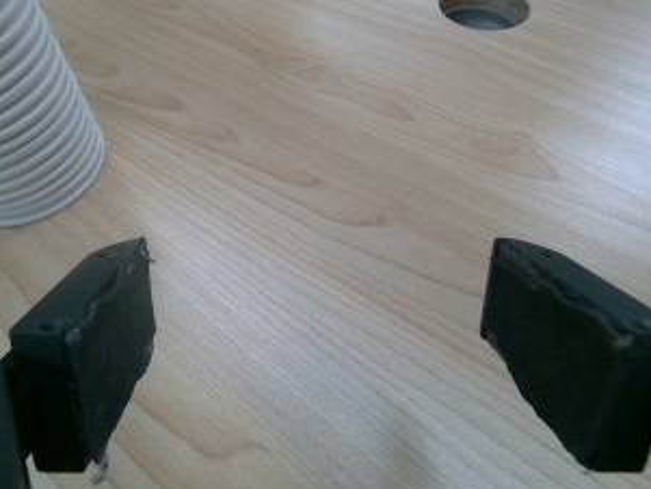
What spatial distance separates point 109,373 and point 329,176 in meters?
0.14

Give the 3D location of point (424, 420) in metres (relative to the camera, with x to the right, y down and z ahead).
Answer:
(0.031, 0.055, 0.150)

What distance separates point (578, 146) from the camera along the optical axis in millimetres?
214

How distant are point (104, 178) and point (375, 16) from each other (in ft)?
0.57

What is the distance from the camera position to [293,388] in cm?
15.4

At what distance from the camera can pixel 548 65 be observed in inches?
9.61

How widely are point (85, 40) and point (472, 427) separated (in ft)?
0.91

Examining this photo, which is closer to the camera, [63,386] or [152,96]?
[63,386]

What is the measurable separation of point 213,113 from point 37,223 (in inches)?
3.71

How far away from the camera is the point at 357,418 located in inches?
5.87

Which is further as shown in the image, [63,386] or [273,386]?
[273,386]

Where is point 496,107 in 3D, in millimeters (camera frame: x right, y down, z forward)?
(79, -64, 228)

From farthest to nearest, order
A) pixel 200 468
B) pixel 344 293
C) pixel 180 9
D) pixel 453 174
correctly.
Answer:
pixel 180 9, pixel 453 174, pixel 344 293, pixel 200 468

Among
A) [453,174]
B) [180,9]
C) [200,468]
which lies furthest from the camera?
[180,9]

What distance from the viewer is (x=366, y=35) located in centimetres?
25.9

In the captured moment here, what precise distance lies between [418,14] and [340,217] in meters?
0.15

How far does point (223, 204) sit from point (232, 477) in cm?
10.4

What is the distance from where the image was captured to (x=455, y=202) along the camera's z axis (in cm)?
19.7

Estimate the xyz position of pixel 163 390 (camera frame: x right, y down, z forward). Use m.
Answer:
(-0.054, 0.049, 0.152)

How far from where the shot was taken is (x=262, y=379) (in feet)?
0.51

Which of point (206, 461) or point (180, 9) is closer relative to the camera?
point (206, 461)

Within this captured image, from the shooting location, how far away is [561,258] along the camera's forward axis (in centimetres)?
9.1

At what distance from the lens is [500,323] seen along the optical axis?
98 mm
